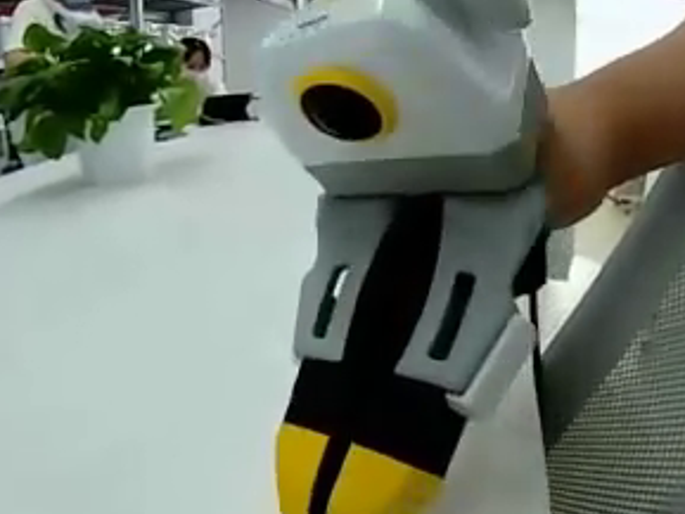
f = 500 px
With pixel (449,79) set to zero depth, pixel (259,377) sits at 5.0 inches.
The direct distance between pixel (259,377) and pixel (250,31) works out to 214.1 inches.
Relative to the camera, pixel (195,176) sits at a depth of 31.6 inches.
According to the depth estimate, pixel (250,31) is 195.9 inches from the camera.
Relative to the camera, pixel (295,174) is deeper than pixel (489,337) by 25.6 inches.
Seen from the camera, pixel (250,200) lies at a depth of 24.0 inches.
